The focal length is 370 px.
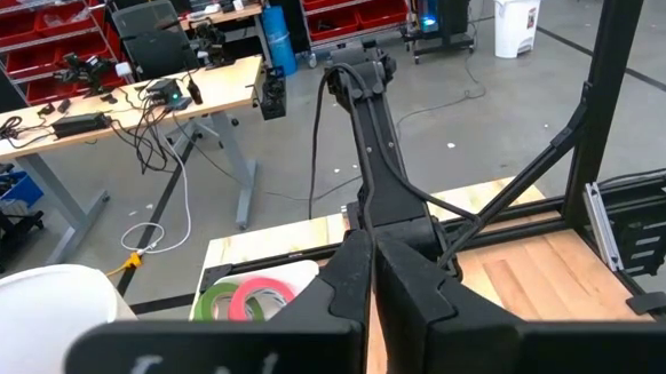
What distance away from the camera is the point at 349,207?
0.849m

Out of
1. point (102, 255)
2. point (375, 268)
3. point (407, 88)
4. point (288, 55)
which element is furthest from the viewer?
point (288, 55)

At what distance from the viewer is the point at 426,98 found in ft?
10.661

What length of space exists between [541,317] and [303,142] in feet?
8.670

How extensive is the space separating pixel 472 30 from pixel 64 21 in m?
4.262

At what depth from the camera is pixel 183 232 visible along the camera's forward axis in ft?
7.947

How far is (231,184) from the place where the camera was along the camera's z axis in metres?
2.771

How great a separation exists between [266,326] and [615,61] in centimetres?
65.3

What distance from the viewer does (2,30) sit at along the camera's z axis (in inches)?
141.08

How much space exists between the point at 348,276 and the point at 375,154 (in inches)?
12.66

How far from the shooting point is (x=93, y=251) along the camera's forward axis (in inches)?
96.57

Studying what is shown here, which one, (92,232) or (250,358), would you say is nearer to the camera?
(250,358)

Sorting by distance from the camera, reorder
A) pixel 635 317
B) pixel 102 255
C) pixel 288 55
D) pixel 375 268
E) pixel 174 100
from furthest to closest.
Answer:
1. pixel 288 55
2. pixel 102 255
3. pixel 174 100
4. pixel 635 317
5. pixel 375 268

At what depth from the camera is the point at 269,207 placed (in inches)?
97.56

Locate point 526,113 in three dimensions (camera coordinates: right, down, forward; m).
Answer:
(1.464, -0.553, 2.753)

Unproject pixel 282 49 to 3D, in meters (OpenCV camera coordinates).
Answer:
(-0.570, -1.541, 4.151)

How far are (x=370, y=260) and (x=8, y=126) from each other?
2.704 metres

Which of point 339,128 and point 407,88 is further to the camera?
point 407,88

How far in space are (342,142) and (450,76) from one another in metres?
1.399

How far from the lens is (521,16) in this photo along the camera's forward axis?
3.319m

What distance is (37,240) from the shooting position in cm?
265.6

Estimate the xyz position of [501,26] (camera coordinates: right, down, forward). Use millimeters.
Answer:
(1594, -1513, 3439)

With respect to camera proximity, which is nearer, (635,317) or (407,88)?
(635,317)
